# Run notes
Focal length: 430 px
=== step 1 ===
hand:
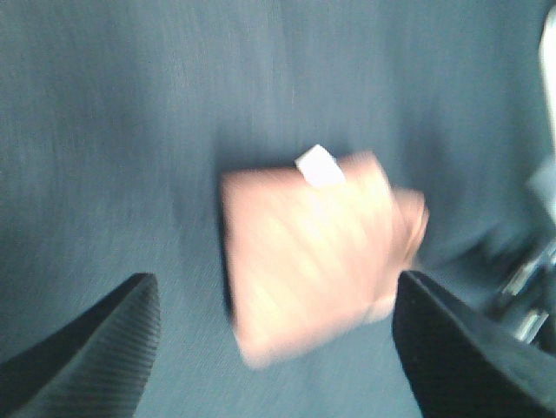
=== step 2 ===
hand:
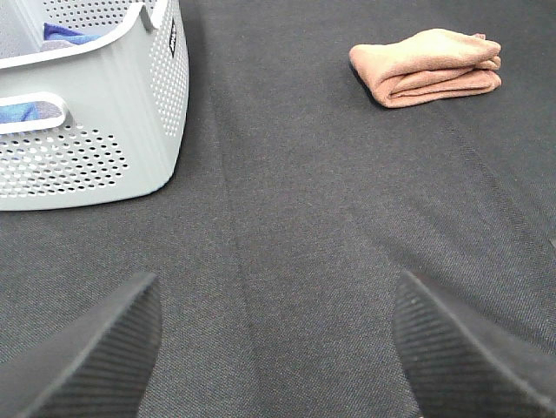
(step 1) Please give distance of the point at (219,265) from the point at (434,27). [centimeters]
29
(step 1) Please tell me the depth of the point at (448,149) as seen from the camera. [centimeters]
40
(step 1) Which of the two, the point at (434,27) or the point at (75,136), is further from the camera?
point at (434,27)
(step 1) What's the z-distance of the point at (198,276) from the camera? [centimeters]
29
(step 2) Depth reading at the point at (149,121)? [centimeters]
41
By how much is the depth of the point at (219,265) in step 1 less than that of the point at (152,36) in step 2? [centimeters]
11
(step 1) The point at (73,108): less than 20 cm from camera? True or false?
False
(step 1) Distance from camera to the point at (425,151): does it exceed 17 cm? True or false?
True
